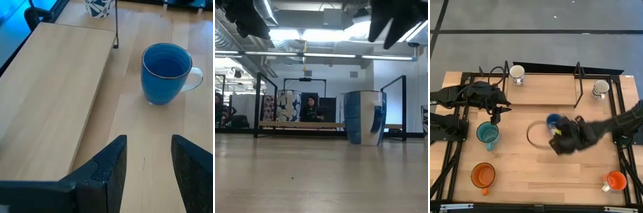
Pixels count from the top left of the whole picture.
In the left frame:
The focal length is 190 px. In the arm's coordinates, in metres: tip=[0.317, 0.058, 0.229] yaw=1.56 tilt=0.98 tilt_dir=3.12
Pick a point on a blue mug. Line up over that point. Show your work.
Blue mug: at (167, 72)
Where the gripper would land: (135, 208)
Offset right in the image ≈ 0.064 m
Offset up in the image ≈ 0.229 m
Image right, in the arm's axes = (cos(yaw), sin(yaw)) = (cos(1.56), sin(1.56)) = (0.011, 1.000)
Image up, in the arm's axes = (-sin(yaw), cos(yaw)) = (-1.000, 0.011)
Move = offset right · image right + offset up · image up = 0.064 · (0.011, 1.000) + 0.229 · (-1.000, 0.011) = (-0.228, 0.067) m
Target = tip + move = (0.317, 0.058) + (-0.228, 0.067) = (0.089, 0.125) m
Distance to move = √((-0.228)² + 0.067²) = 0.238 m
Lined up before moving (within 0.02 m)? 0.238 ≥ 0.02, so no
